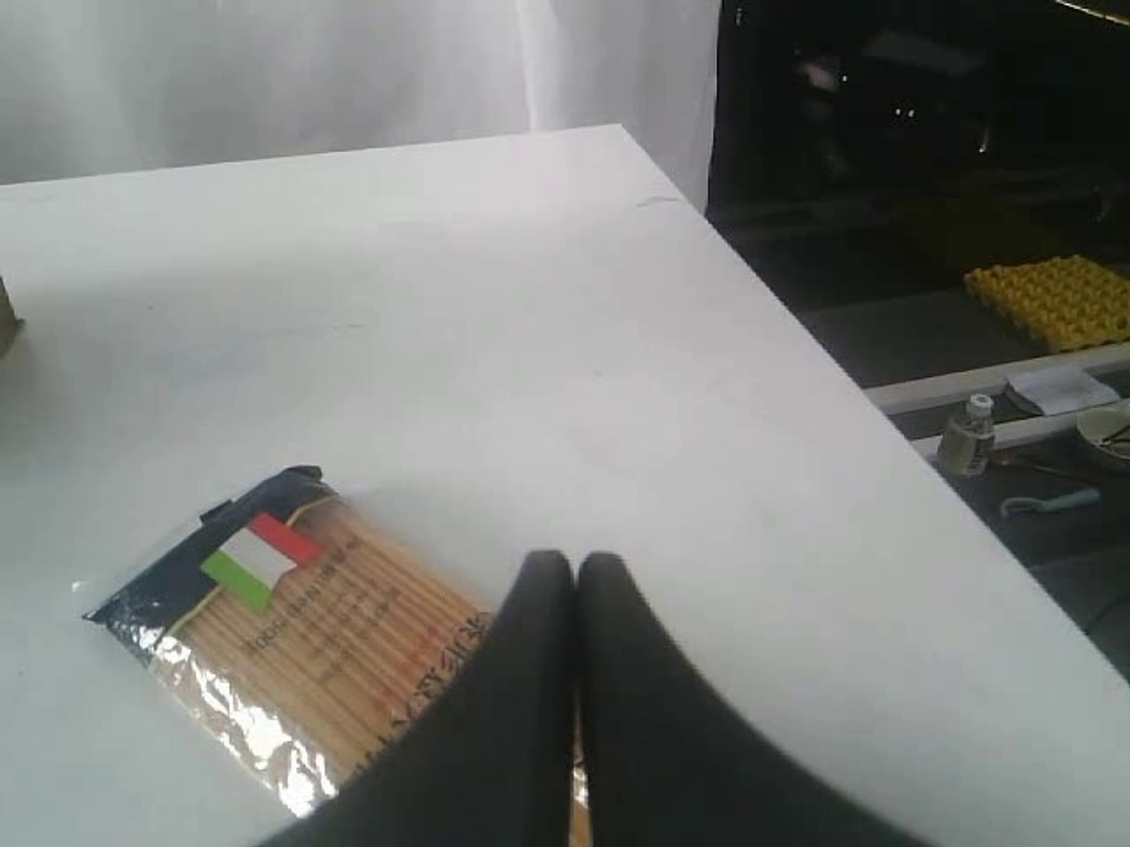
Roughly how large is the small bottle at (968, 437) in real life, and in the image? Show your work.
Real size ≈ 9.9 cm
Edges: (957, 473), (983, 394)
Size in the image = sqrt((983 - 957)^2 + (473 - 394)^2) = 83 px
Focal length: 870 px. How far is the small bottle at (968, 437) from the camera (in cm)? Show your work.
Depth = focal length * real size / size in the image = 870 * 9.9 / 83 = 103.8 cm
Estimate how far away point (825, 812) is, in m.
0.060
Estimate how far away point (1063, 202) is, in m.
1.767
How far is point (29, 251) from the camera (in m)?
0.555
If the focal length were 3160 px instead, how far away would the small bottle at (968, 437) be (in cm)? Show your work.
Depth = focal length * real size / size in the image = 3160 * 9.9 / 83 = 376.9 cm
